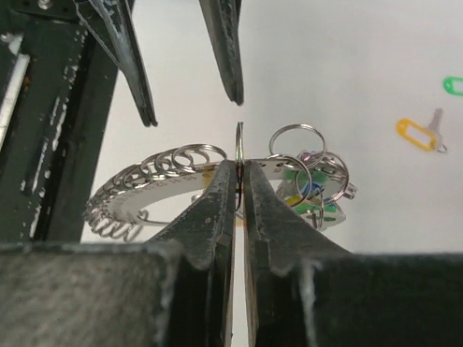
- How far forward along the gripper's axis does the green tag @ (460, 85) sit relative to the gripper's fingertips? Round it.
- ~0.26m.
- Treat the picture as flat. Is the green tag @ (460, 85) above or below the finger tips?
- Above.
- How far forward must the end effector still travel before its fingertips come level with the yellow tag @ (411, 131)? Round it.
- ~0.20m.
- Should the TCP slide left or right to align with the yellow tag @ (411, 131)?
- Right.
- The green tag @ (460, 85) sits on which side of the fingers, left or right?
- Right.
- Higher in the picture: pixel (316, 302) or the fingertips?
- The fingertips.
